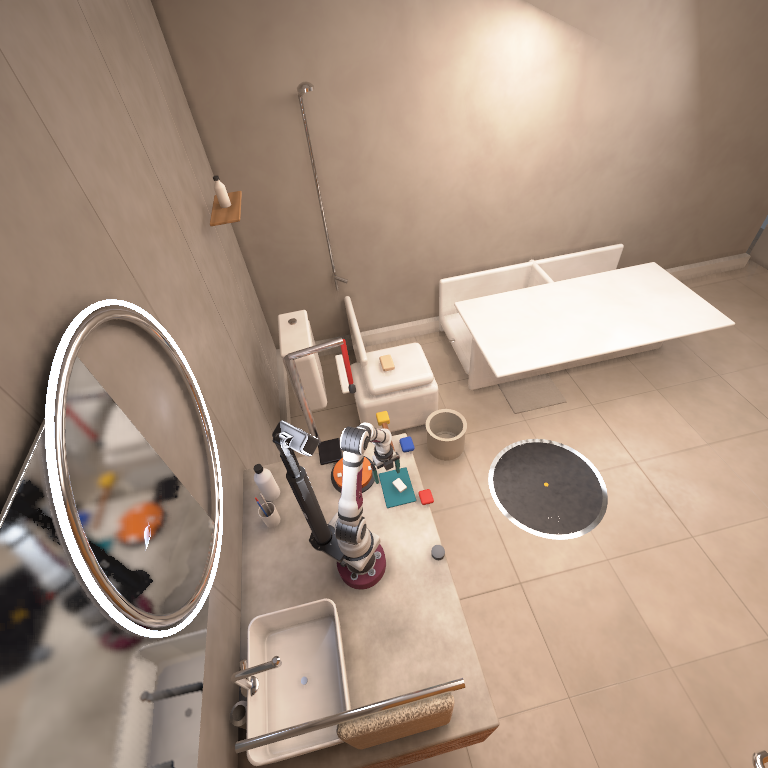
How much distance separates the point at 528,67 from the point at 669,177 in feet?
4.995

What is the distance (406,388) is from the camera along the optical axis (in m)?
2.717

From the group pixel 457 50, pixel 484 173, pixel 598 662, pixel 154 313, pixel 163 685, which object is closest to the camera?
pixel 163 685

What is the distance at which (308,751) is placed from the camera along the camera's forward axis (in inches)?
41.90

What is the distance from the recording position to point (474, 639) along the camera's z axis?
2.071m

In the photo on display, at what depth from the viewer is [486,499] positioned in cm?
257.6

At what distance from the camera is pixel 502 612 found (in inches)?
84.35

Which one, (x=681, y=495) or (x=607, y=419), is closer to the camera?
(x=681, y=495)

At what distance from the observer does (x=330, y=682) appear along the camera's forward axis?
1.258m

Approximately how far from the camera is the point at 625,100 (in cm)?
275.1

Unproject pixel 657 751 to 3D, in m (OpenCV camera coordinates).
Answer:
(1.124, 1.511, 1.739)

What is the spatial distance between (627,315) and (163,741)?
10.124 feet

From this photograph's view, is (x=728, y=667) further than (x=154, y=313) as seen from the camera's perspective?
Yes

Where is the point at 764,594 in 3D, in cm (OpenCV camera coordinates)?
(188.6, 104.4, 209.7)

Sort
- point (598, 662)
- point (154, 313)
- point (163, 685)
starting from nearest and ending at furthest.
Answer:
point (163, 685) → point (154, 313) → point (598, 662)

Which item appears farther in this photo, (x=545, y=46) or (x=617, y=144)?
(x=617, y=144)

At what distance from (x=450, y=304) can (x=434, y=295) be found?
0.152 meters

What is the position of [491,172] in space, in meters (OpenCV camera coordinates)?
(0.735, -1.446, 2.892)

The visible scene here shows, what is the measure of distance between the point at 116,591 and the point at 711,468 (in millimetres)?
3091

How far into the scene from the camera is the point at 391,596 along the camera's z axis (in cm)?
142.0

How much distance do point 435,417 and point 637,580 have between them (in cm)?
139.7

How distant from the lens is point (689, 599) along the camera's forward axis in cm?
211.0

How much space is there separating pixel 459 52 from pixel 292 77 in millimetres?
946
